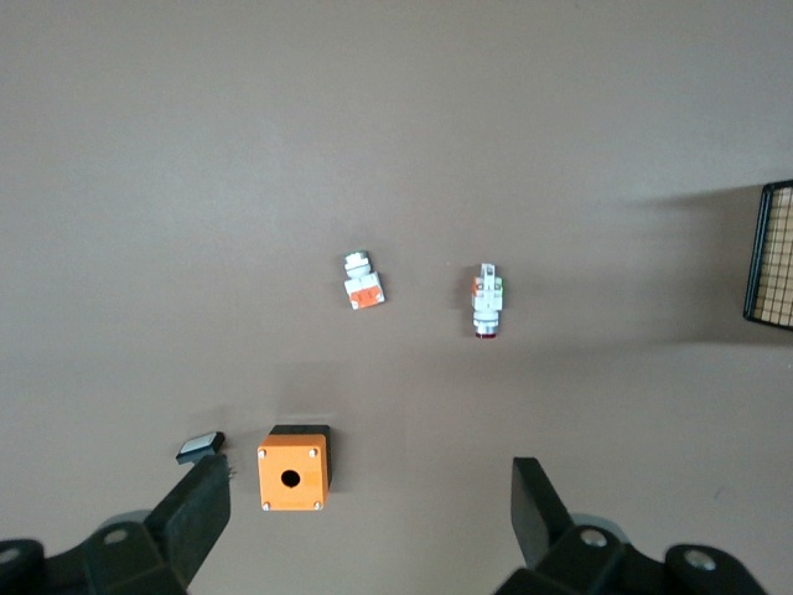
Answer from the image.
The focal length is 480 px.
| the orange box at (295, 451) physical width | 8 cm |
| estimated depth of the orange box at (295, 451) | 53 cm |
